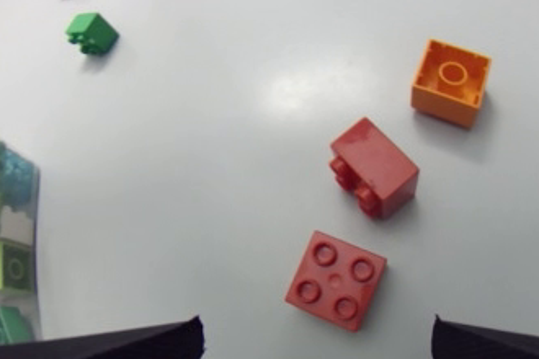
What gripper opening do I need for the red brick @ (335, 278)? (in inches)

1.3 inches

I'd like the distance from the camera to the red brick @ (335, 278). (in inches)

5.6 inches

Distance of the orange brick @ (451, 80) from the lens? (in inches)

6.2 inches

